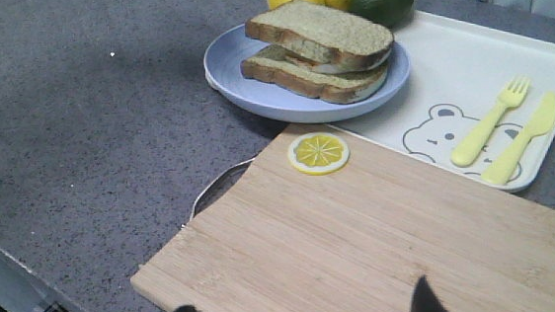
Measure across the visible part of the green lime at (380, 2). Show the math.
Physical size ≈ 7.8 cm
Edges: (351, 2), (413, 2)
Size in pixels = 413 - 351 = 62 px
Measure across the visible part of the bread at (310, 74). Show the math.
Physical size ≈ 15.5 cm
Edges: (241, 63), (379, 85)
Size in pixels = sqrt((379 - 241)^2 + (85 - 63)^2) = 140 px
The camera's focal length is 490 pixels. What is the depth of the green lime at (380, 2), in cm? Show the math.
Distance from the camera = focal length * physical size / size in pixels = 490 * 7.8 / 62 = 61.6 cm
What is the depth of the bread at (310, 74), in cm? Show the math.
Distance from the camera = focal length * physical size / size in pixels = 490 * 15.5 / 140 = 54.2 cm
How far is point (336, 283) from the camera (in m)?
0.37
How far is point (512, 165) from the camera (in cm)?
45.6
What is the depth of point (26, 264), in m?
0.41
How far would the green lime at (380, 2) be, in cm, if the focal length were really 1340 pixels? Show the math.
Distance from the camera = focal length * physical size / size in pixels = 1340 * 7.8 / 62 = 168.6 cm
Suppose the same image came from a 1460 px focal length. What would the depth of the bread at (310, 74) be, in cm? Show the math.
Distance from the camera = focal length * physical size / size in pixels = 1460 * 15.5 / 140 = 161.6 cm
